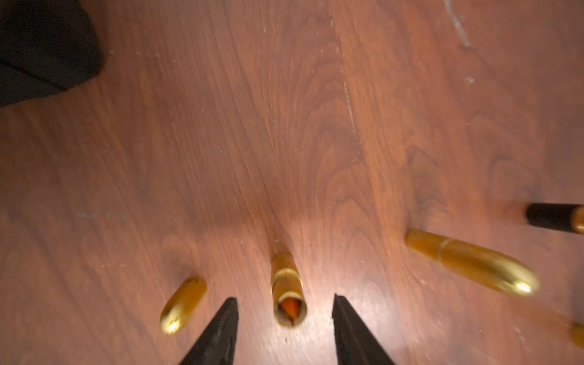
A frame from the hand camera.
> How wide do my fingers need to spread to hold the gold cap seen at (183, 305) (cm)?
1.6 cm
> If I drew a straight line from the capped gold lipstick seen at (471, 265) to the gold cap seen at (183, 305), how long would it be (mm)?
171 mm
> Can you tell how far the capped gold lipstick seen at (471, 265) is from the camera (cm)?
11.7 cm
